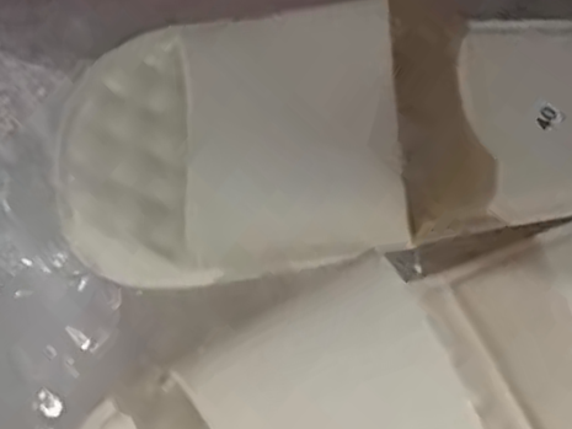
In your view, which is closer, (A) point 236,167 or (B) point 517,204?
(A) point 236,167

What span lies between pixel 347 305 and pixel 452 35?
0.143 metres

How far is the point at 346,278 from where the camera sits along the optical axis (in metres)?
0.329

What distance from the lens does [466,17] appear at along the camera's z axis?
1.305ft

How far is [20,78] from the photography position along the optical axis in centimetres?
35.9

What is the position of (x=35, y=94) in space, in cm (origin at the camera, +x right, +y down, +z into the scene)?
(-10.4, -5.0, 36.2)

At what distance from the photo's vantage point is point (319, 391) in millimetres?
326

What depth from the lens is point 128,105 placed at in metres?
0.369

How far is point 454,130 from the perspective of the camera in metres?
0.387

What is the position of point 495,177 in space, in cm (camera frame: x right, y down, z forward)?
(8.8, -1.6, 37.7)

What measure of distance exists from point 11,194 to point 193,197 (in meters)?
0.079

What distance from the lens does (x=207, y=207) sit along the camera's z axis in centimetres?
33.7

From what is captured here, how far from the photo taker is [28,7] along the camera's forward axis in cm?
35.8

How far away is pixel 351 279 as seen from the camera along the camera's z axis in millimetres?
329

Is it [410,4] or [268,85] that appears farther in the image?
[410,4]

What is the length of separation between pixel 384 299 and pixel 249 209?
6.1 centimetres

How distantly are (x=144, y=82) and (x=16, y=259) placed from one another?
91 mm

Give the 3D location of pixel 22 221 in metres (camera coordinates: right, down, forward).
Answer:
(-0.108, 0.003, 0.356)

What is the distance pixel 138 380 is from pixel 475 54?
0.658 ft

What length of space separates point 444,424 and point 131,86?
185mm
